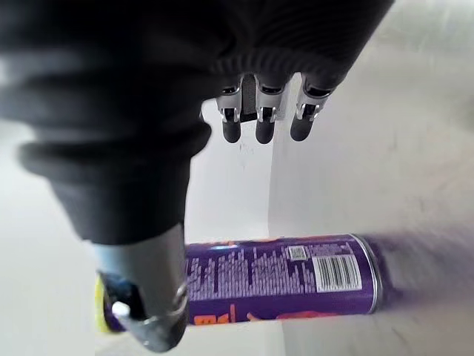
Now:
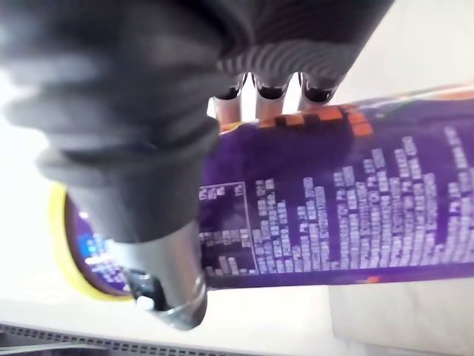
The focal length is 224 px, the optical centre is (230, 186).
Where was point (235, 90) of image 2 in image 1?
on the gripper
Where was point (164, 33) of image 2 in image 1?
on the gripper
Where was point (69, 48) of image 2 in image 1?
on the gripper
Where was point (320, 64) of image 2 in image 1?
on the gripper
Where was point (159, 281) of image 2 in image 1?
on the gripper
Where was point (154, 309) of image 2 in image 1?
on the gripper
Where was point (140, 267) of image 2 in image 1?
on the gripper
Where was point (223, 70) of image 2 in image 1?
on the gripper
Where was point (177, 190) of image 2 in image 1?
on the gripper
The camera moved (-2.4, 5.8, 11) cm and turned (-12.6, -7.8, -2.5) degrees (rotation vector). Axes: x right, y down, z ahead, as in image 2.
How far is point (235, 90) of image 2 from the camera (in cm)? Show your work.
Same point in image 1: it moves with the camera, so can't triangulate
Estimated depth ≈ 12.0 cm
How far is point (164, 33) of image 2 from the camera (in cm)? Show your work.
Same point in image 1: it moves with the camera, so can't triangulate
Estimated depth ≈ 3.9 cm
